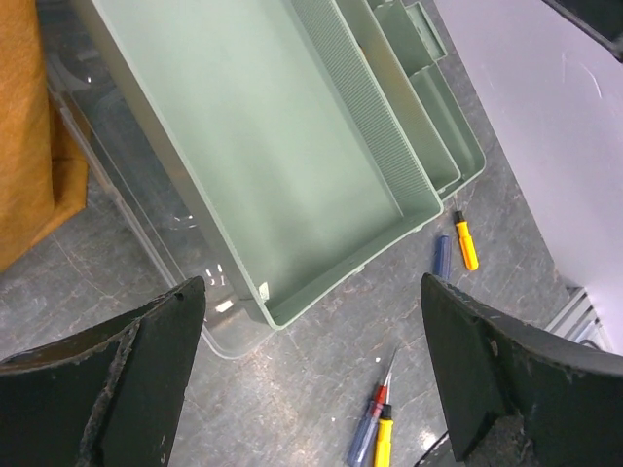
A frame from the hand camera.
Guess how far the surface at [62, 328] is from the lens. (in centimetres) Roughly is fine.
36cm

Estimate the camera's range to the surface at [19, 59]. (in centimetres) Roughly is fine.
22cm

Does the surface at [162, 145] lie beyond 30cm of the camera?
nope

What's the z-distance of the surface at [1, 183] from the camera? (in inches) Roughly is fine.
10in

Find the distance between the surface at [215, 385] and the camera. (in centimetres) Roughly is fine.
42cm

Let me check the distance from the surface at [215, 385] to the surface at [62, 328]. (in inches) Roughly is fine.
6in

